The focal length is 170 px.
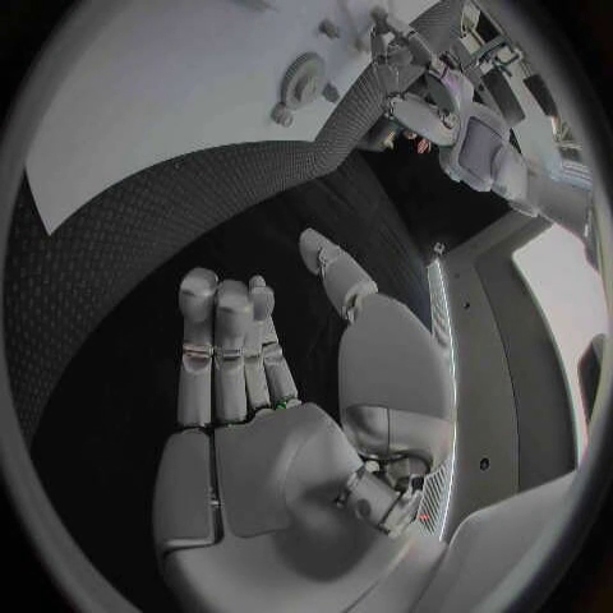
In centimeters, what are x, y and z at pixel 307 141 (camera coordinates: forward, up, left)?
(27.0, 25.2, -1.0)

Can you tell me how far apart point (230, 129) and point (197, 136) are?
0.125ft

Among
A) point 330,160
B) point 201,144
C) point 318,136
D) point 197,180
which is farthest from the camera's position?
point 330,160

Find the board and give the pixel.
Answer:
(128, 104)

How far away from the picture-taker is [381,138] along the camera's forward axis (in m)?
1.02

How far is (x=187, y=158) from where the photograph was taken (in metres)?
0.12

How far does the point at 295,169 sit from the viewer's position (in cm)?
34.3

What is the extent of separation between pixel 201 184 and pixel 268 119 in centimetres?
10.0

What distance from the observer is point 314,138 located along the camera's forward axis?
28.4 cm

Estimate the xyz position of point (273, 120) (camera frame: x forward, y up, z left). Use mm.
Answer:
(163, 183, 34)

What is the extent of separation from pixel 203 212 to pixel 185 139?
0.359 feet

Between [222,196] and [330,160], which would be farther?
[330,160]

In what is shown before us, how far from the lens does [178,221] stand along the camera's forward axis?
0.543ft

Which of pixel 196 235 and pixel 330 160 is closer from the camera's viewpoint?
pixel 196 235

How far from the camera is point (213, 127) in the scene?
0.361 ft

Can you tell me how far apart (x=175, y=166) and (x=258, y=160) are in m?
0.13

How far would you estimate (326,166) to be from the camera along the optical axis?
505 millimetres

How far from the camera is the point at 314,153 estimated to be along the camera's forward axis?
1.147ft
